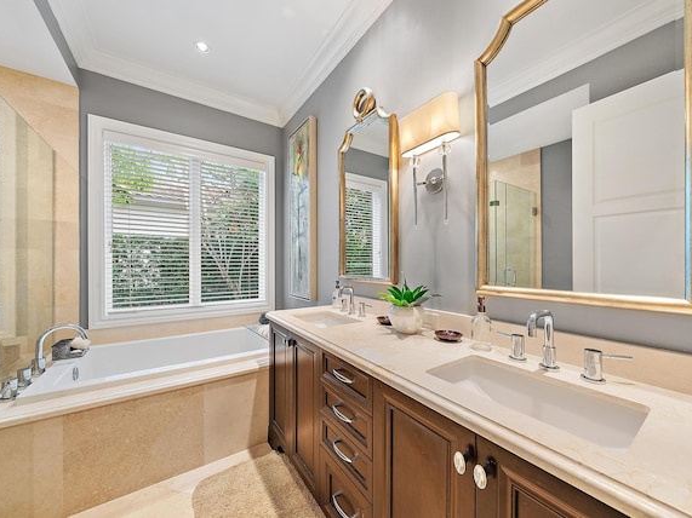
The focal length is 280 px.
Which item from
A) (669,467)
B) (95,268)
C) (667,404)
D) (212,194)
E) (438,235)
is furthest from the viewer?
(212,194)

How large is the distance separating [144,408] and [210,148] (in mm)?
2289

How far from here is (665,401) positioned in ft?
2.24

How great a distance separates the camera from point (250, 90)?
2713mm

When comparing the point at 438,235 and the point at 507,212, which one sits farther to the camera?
the point at 438,235

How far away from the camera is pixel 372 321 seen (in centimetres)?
162

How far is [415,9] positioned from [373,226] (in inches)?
47.4

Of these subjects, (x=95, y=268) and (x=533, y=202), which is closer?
(x=533, y=202)

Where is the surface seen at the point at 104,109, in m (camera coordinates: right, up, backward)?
(-2.01, 1.25, -2.33)

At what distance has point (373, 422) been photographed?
95 centimetres

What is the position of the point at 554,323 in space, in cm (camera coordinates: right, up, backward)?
(73, -23, -99)

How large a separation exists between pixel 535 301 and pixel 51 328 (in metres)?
2.84

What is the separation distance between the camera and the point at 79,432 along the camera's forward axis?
1.39 meters

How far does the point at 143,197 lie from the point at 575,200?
3030 millimetres

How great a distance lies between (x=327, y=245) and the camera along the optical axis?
2.35 m

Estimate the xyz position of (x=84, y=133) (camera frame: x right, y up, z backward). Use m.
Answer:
(-2.11, 1.01, -2.25)

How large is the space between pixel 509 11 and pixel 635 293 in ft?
3.65

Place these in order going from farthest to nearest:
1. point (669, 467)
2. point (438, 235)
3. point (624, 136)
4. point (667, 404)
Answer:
point (438, 235)
point (624, 136)
point (667, 404)
point (669, 467)

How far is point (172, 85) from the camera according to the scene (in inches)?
100

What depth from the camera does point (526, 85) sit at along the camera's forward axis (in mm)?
1082

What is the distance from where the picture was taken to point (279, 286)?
3198 millimetres

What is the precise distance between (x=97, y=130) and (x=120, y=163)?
28 cm

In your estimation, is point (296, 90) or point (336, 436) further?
point (296, 90)
